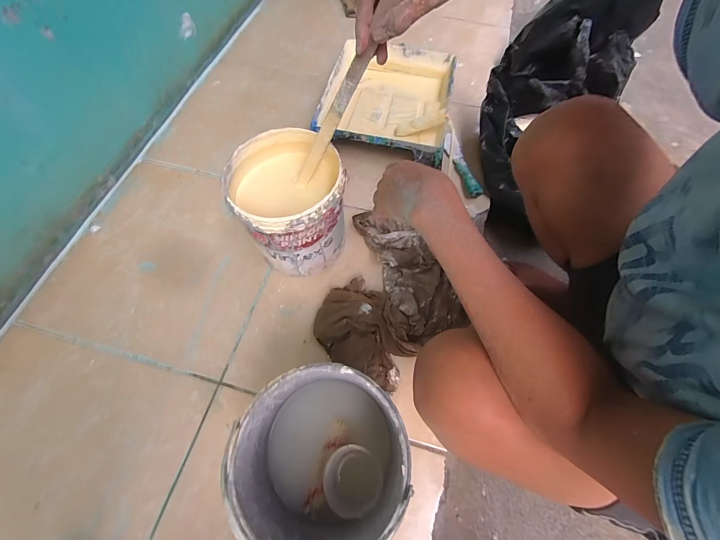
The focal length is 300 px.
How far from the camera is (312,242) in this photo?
0.48 meters

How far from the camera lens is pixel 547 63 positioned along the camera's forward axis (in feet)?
2.50

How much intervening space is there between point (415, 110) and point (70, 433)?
90.7cm

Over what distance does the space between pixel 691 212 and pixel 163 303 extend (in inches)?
27.17

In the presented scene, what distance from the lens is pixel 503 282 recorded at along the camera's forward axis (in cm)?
24.4

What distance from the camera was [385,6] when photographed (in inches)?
10.76

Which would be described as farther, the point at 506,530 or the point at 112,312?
the point at 112,312

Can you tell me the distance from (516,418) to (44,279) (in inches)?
32.06

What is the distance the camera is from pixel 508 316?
0.769 ft

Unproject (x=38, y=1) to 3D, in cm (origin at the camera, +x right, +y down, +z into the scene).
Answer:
(-50.2, -42.0, 47.6)

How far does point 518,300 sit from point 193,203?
658 mm

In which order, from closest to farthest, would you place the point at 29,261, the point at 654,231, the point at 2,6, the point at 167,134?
the point at 654,231 → the point at 2,6 → the point at 29,261 → the point at 167,134

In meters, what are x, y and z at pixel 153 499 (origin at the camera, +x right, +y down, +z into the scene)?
(-0.293, 0.325, 0.432)

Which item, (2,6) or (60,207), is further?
(60,207)

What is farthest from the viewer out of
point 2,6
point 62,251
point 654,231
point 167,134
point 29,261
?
point 167,134

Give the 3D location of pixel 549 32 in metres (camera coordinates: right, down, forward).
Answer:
(0.463, -0.582, 0.745)

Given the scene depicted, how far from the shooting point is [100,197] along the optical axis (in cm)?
64.3

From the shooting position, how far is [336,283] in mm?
574

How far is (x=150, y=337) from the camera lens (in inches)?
20.99

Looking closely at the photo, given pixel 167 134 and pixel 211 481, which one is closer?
pixel 211 481

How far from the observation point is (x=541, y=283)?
61.4 cm

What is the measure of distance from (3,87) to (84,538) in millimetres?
673

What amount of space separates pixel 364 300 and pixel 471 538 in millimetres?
388
